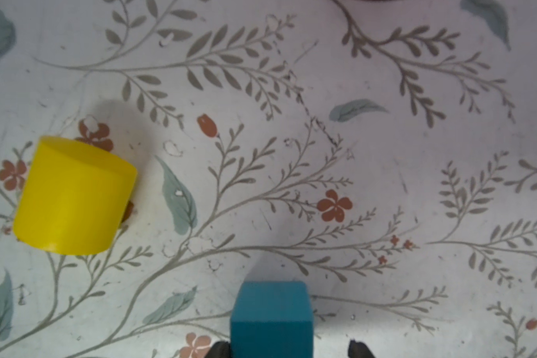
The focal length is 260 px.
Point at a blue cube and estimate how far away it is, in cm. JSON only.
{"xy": [273, 315], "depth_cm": 9.3}
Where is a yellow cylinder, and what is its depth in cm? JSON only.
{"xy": [80, 180], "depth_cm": 8.3}
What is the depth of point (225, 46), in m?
0.106
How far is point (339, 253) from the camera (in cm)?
11.8
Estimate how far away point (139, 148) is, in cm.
11.0
